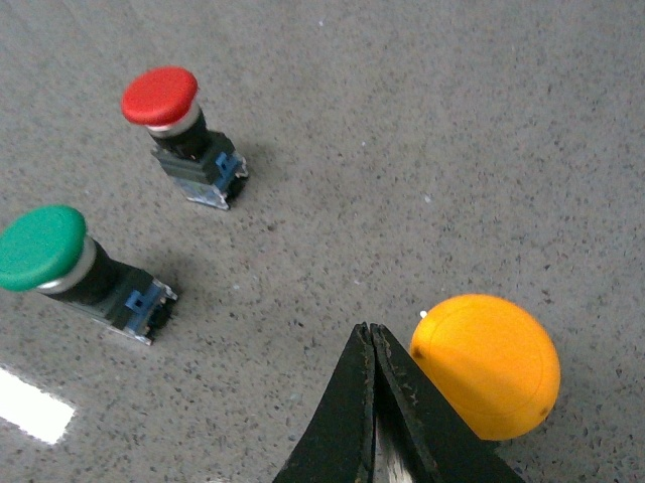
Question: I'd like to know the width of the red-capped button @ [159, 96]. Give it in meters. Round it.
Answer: 0.03

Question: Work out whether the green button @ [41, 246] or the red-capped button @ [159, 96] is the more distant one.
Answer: red-capped button

